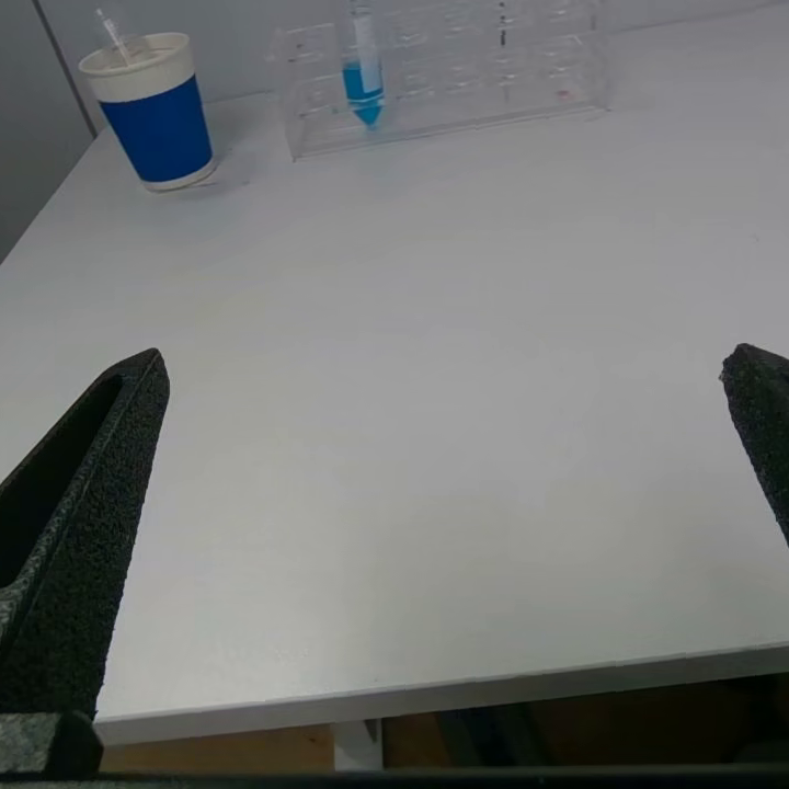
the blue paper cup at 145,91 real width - 2.5 inches.
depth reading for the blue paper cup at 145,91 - 18.8 inches.
